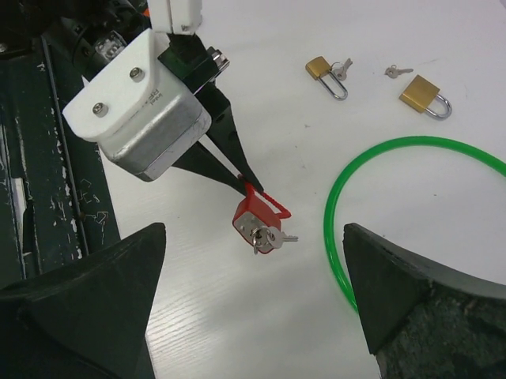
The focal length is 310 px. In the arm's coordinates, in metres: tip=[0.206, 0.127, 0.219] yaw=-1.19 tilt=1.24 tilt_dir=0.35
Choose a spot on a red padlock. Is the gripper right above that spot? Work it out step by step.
Red padlock: pixel (255, 215)
Going straight down, the gripper lands at: (242, 277)
Gap right in the picture ≈ 0.004 m
Gap up in the picture ≈ 0.022 m
Picture right, in the arm's axes = (cos(yaw), sin(yaw)) = (cos(-1.19), sin(-1.19)) = (0.372, -0.928)
Picture up, in the arm's axes = (-sin(yaw), cos(yaw)) = (0.928, 0.372)
Move = gap right × picture right + gap up × picture up = 0.004 × (0.372, -0.928) + 0.022 × (0.928, 0.372) = (0.022, 0.004) m
Target = tip + move = (0.206, 0.127) + (0.022, 0.004) = (0.228, 0.131) m
Distance to move = √(0.022² + 0.004²) = 0.022 m
Lined up (within 0.02 m)? 0.022 ≥ 0.02, so no
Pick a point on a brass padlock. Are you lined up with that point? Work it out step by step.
Brass padlock: pixel (421, 92)
Going straight down, the gripper lands at: (242, 277)
Gap right in the picture ≈ 0.248 m
Gap up in the picture ≈ 0.251 m
Picture right, in the arm's axes = (cos(yaw), sin(yaw)) = (cos(-1.19), sin(-1.19)) = (0.372, -0.928)
Picture up, in the arm's axes = (-sin(yaw), cos(yaw)) = (0.928, 0.372)
Move = gap right × picture right + gap up × picture up = 0.248 × (0.372, -0.928) + 0.251 × (0.928, 0.372) = (0.325, -0.137) m
Target = tip + move = (0.206, 0.127) + (0.325, -0.137) = (0.531, -0.010) m
Distance to move = √(0.325² + (-0.137)²) = 0.353 m
Lined up (within 0.02 m)? 0.353 ≥ 0.02, so no
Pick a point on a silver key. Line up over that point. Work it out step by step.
Silver key: pixel (392, 71)
Going straight down, the gripper lands at: (242, 277)
Gap right in the picture ≈ 0.220 m
Gap up in the picture ≈ 0.297 m
Picture right, in the arm's axes = (cos(yaw), sin(yaw)) = (cos(-1.19), sin(-1.19)) = (0.372, -0.928)
Picture up, in the arm's axes = (-sin(yaw), cos(yaw)) = (0.928, 0.372)
Move = gap right × picture right + gap up × picture up = 0.220 × (0.372, -0.928) + 0.297 × (0.928, 0.372) = (0.357, -0.094) m
Target = tip + move = (0.206, 0.127) + (0.357, -0.094) = (0.563, 0.033) m
Distance to move = √(0.357² + (-0.094)²) = 0.369 m
Lined up already (within 0.02 m)? 0.369 ≥ 0.02, so no
